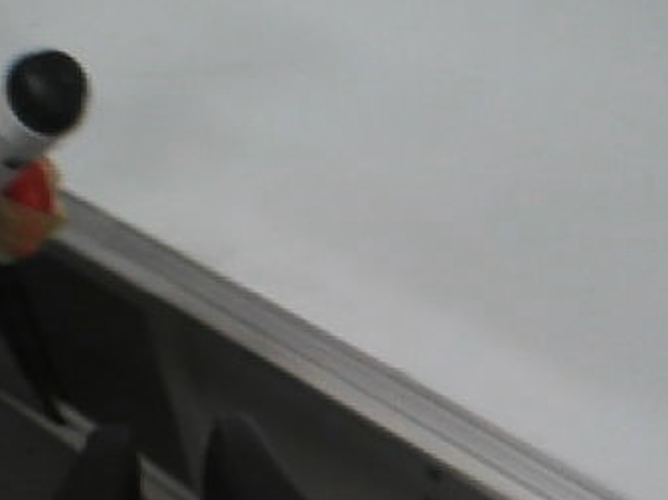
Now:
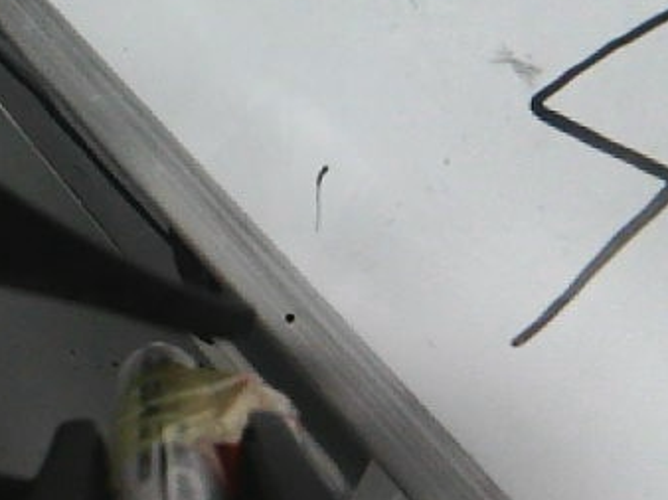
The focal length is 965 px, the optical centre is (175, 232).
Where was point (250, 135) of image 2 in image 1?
out of view
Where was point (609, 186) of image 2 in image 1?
out of view
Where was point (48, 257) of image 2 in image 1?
moved
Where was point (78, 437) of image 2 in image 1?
on the gripper
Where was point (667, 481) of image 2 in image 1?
[193, 157]
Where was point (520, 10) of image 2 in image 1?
out of view
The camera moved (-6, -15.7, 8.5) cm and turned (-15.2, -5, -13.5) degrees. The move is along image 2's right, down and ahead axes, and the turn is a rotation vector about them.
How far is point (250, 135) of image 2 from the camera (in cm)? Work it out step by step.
Match in image 1: out of view, so can't triangulate
Estimated depth ≈ 27.1 cm
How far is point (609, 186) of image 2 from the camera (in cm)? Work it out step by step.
Match in image 1: out of view, so can't triangulate
Estimated depth ≈ 21.6 cm
